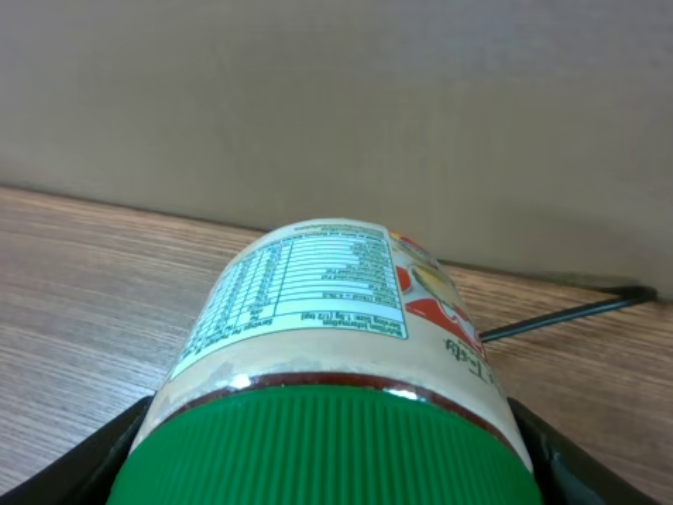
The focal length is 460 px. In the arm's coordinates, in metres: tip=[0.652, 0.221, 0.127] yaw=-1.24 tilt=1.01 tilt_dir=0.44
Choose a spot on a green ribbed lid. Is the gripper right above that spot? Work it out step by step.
Green ribbed lid: at (325, 446)
Where the gripper would land: (330, 420)
Error right in the picture ≈ 0.006 m
Error up in the picture ≈ -0.011 m
Picture right, in the arm's axes = (cos(yaw), sin(yaw)) = (cos(-1.24), sin(-1.24)) = (0.325, -0.946)
Picture up, in the arm's axes = (-sin(yaw), cos(yaw)) = (0.946, 0.325)
Move = error right · picture right + error up · picture up = 0.006 · (0.325, -0.946) + (-0.011) · (0.946, 0.325) = (-0.008, -0.009) m
Goal = tip + move = (0.652, 0.221) + (-0.008, -0.009) = (0.644, 0.212) m
Distance to move = √((-0.008)² + (-0.009)²) = 0.012 m
Lined up (within 0.02 m)? 0.012 < 0.02, so yes
